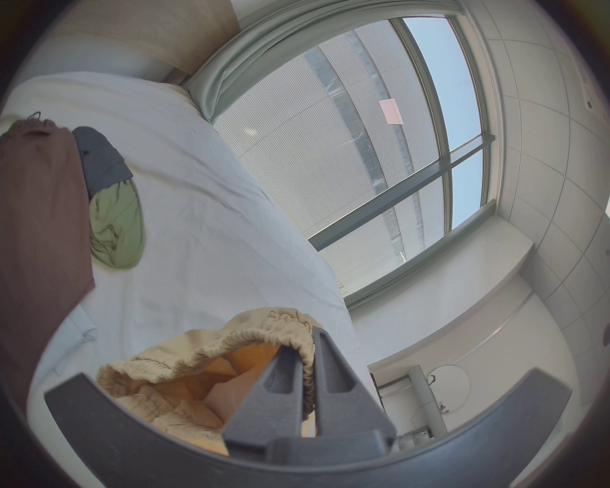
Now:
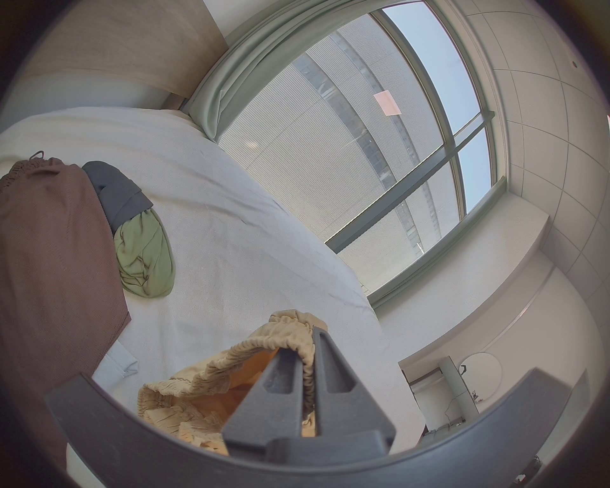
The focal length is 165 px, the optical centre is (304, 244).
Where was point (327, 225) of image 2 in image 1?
[312, 222]
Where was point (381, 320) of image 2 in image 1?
[355, 322]
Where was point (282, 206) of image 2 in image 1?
[269, 197]
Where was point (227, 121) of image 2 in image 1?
[226, 104]
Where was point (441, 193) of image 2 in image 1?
[430, 206]
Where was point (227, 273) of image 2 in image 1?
[197, 254]
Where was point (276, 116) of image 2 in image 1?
[276, 105]
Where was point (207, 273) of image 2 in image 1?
[177, 250]
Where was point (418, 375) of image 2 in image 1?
[387, 380]
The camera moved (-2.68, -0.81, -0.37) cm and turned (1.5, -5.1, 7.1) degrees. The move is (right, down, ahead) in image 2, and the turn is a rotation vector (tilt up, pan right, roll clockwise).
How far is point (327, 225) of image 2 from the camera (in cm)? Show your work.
Match in image 1: (312, 222)
Lens distortion: small
Without the rotation = (312, 222) rotated by (-1.5, 5.1, -7.1) degrees = (324, 224)
Disparity in x = 324 − 327 = -3 px, too small to triangulate
Estimated depth ≈ 151.8 cm
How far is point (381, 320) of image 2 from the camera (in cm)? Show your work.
Match in image 1: (355, 322)
Lens distortion: too large to triangulate
Estimated depth ≈ 184.8 cm
